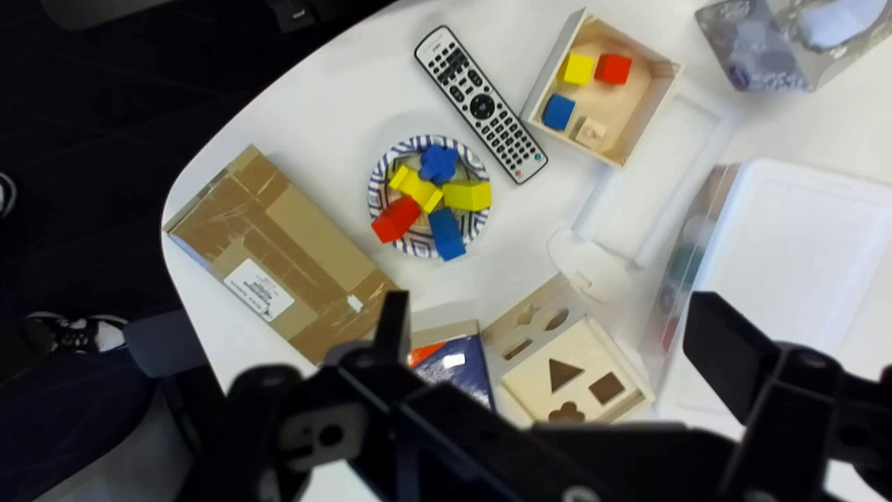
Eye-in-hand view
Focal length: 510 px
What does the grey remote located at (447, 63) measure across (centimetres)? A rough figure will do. Roughly 5 centimetres
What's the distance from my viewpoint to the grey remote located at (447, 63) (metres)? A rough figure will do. Roughly 0.59 metres
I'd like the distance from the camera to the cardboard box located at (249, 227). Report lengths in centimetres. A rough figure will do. Roughly 60 centimetres
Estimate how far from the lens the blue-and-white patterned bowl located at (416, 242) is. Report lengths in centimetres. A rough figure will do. Roughly 65 centimetres
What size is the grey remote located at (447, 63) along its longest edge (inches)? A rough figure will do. Roughly 8 inches
